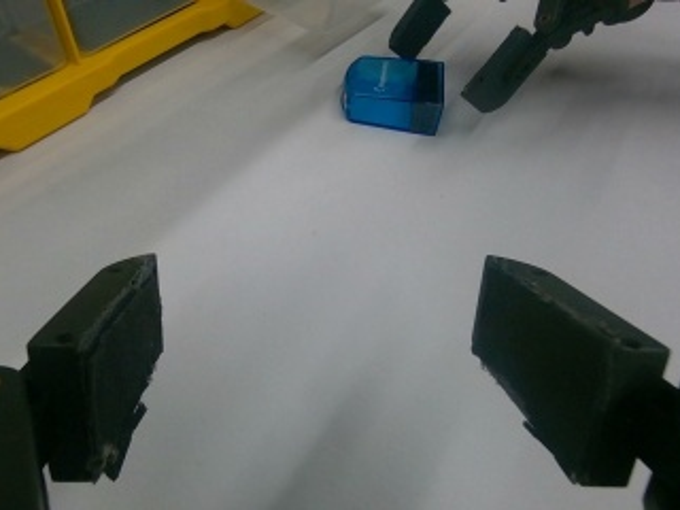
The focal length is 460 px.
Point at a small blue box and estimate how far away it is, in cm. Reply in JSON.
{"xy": [392, 98], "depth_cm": 26.7}
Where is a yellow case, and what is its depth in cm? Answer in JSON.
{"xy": [7, 124], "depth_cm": 25.3}
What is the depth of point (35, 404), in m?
0.067
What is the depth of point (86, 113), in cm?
29.0
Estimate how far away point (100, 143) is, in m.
0.272
